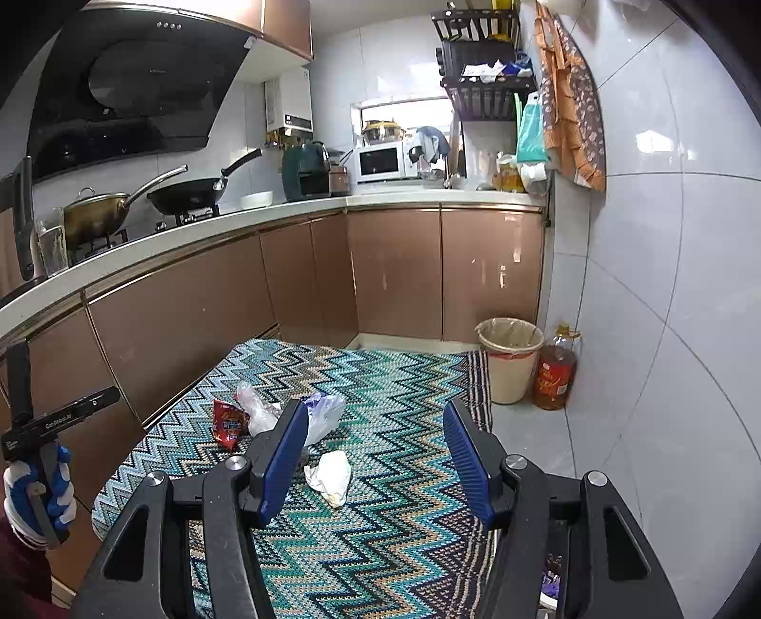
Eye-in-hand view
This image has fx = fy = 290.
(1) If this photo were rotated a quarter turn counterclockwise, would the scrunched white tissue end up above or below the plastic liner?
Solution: below
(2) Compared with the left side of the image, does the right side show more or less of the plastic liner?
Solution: more
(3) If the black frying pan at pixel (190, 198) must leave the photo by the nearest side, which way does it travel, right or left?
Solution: left
